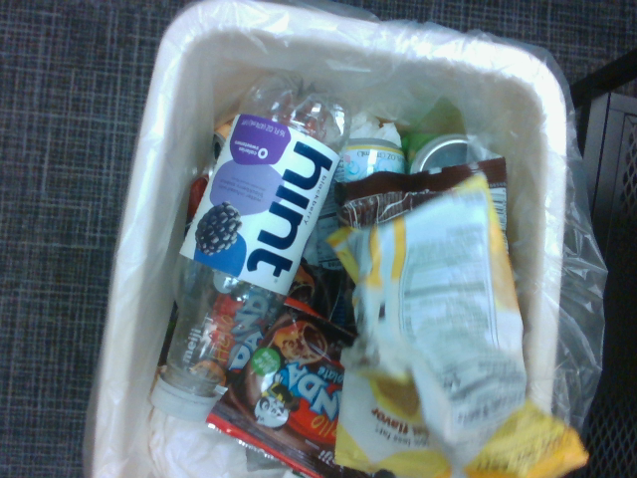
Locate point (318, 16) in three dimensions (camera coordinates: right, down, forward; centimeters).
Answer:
(0.0, -11.5, 32.2)

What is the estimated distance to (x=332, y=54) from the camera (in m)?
0.331

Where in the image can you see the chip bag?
[448, 330]

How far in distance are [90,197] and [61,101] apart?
85 millimetres

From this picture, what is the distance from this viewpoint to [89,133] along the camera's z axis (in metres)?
0.510

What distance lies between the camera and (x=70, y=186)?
1.660 ft

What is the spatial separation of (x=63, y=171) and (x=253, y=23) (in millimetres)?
265

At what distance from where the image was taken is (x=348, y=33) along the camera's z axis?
0.324m

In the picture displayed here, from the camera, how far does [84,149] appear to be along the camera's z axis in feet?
1.669

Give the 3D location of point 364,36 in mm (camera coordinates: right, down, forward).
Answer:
(24, -105, 324)

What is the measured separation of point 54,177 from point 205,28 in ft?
0.851

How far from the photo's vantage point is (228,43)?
1.066 ft

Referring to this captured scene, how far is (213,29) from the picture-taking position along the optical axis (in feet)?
1.025

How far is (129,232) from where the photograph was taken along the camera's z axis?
0.297 m

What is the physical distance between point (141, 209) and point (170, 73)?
0.230 feet
